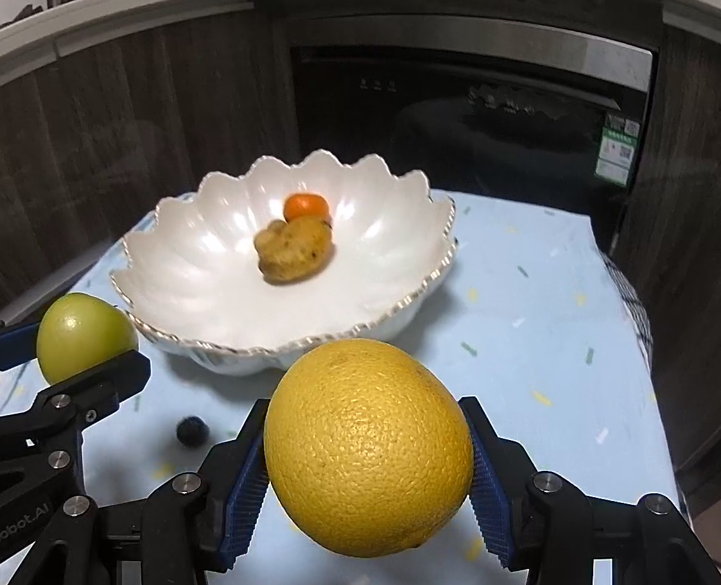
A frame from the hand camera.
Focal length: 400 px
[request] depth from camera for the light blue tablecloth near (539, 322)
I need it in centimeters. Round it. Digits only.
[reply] 29
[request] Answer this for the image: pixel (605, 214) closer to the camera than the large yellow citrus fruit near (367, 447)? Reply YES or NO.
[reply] NO
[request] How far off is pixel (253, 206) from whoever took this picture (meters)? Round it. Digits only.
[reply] 0.41
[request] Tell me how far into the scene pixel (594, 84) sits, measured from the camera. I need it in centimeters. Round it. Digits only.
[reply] 36
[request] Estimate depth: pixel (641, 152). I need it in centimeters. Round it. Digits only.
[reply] 36
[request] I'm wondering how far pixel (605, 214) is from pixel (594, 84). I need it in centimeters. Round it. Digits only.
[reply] 17
